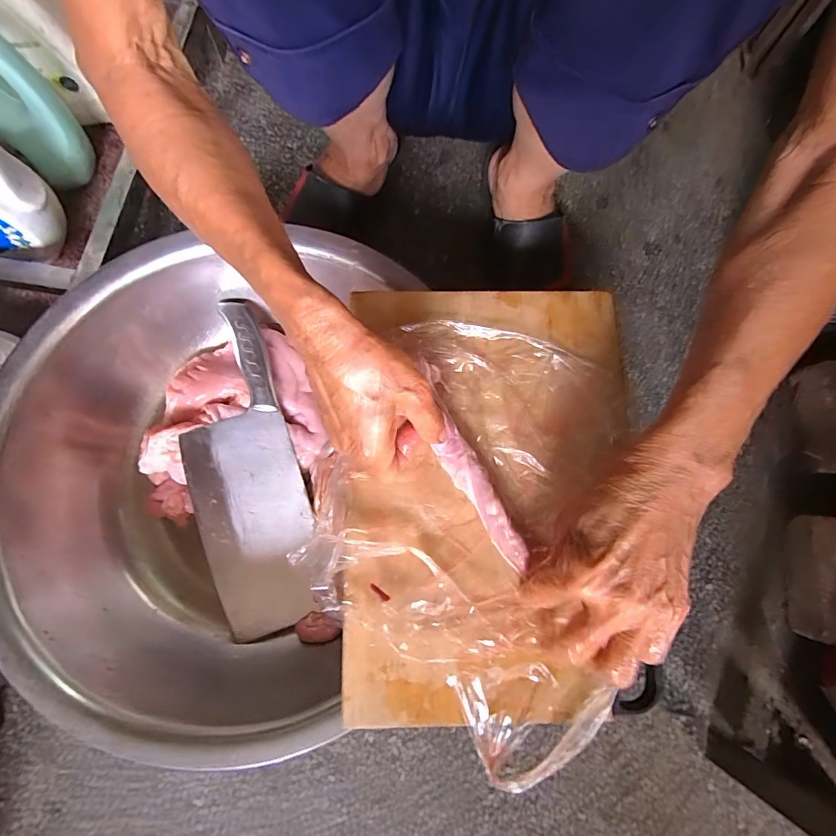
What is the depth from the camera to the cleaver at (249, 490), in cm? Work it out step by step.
Edge pixels: (222, 301), (311, 612)
Actual size parallel to the image plane: about 32.6 cm
Apparent size = sqrt((311 - 222)^2 + (612 - 301)^2) = 323 px
Focal length: about 430 px
Depth = focal length * actual size / apparent size = 430 * 32.6 / 323 = 43.4 cm
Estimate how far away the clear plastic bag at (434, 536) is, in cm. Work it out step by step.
Edge pixels: (504, 329), (504, 792)
Actual size parallel to the image plane: about 34.9 cm
Apparent size = 792 - 329 = 463 px
Depth = focal length * actual size / apparent size = 430 * 34.9 / 463 = 32.4 cm
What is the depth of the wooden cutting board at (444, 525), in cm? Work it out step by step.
Edge pixels: (463, 292), (463, 725)
Actual size parallel to the image plane: about 33.1 cm
Apparent size = 725 - 292 = 433 px
Depth = focal length * actual size / apparent size = 430 * 33.1 / 433 = 32.9 cm
